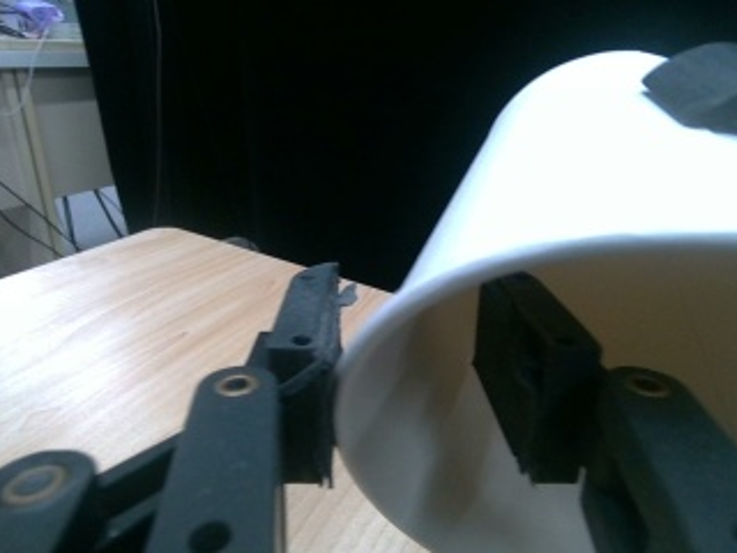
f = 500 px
Which is the far one, the point at 72,201 or the point at 38,176?
the point at 72,201
What's the distance to the point at 367,93 from the camera position?
107.0 cm
At what distance from the camera does the point at 102,167 appear?
148.2 cm
Is the point at 452,58 or is the point at 680,496 the farther one from the camera?
the point at 452,58
